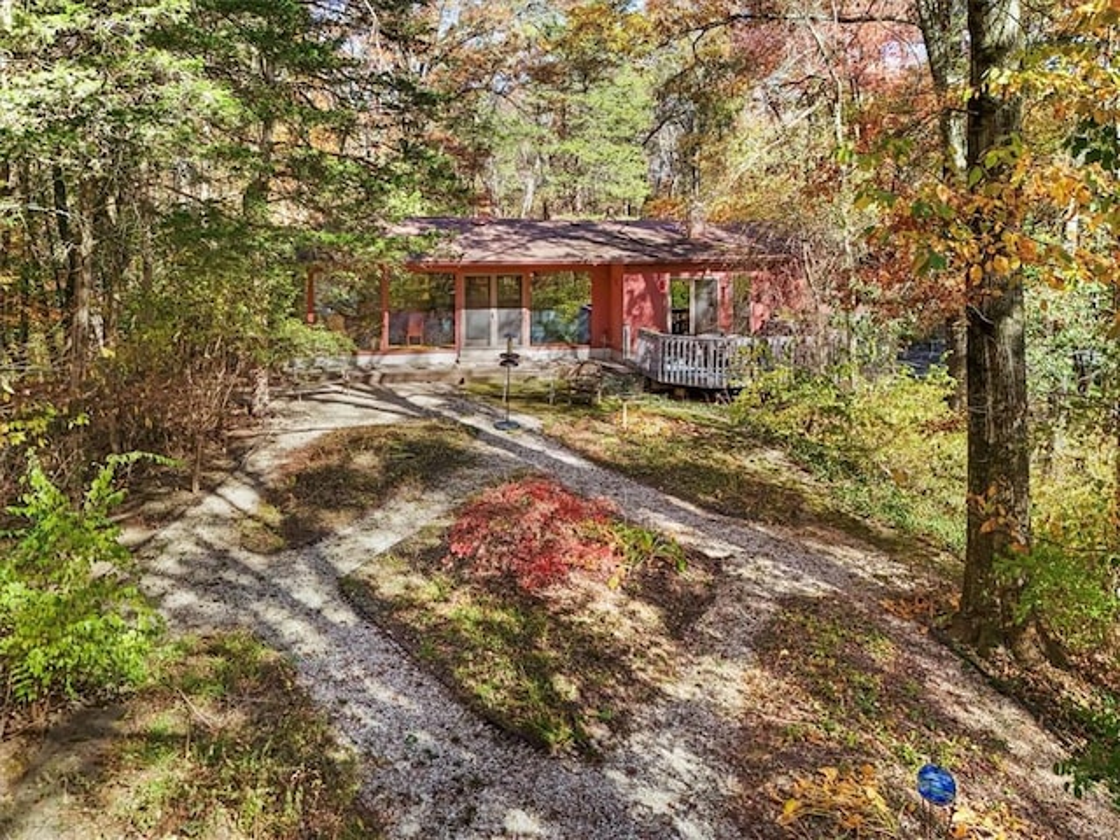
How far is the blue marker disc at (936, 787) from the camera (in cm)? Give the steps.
Opposite edges: (936, 764), (936, 805)
True size ≈ 22.0 cm
Size in the image = 805 − 764 = 41 px
Focal length ≈ 740 px
Depth = focal length × true size ÷ size in the image = 740 × 22.0 ÷ 41 = 397.1 cm
